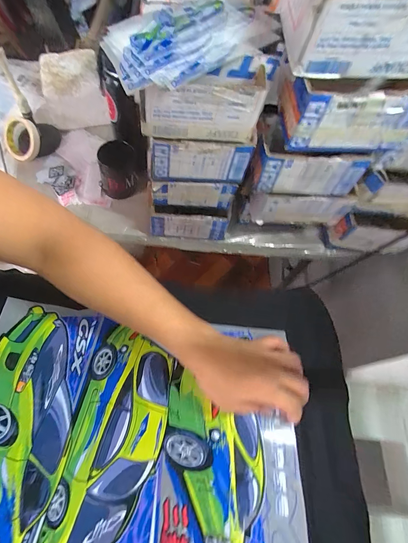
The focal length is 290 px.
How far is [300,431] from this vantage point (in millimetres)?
423

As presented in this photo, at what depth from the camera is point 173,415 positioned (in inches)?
13.86

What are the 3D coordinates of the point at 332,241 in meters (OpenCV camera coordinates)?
(0.251, -0.057, 0.656)

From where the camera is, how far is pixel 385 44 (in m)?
0.362

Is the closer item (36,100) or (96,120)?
(96,120)

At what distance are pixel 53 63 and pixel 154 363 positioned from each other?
76.1 cm

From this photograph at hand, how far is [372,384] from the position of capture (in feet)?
1.737

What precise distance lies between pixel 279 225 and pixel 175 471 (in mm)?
530

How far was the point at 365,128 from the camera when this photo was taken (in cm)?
42.5

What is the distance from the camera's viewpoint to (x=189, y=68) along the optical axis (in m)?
0.368

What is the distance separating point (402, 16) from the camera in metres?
0.341

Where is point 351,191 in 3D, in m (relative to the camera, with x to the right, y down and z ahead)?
(0.225, -0.124, 0.522)

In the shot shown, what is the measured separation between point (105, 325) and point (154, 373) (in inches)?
3.84

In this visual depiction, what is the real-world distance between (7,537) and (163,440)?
7.64 inches

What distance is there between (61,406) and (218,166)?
1.360ft

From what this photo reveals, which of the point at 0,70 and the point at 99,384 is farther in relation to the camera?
the point at 0,70

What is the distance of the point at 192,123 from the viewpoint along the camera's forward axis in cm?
39.7

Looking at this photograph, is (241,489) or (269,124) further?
(269,124)

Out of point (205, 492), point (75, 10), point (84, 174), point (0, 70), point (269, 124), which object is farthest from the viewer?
point (75, 10)

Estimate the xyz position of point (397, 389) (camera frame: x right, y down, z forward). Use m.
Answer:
(0.311, 0.203, 0.536)

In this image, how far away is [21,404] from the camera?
1.065 feet

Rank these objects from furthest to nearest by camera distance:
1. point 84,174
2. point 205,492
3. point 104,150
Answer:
point 84,174
point 104,150
point 205,492

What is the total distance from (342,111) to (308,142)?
1.93 inches
